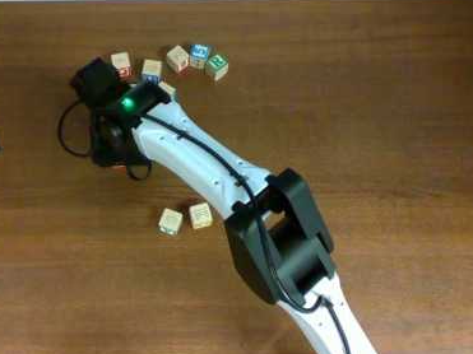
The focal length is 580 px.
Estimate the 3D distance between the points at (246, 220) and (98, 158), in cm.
35.6
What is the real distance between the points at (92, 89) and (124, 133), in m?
0.09
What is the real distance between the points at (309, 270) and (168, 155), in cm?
19.6
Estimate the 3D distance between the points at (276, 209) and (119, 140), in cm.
20.8
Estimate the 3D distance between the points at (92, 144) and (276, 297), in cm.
38.9
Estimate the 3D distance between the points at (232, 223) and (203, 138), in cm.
12.0
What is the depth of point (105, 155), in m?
0.86
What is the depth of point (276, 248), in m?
0.58
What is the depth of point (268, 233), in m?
0.57
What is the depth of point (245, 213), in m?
0.57
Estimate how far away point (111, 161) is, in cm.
86.6
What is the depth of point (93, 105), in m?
0.78
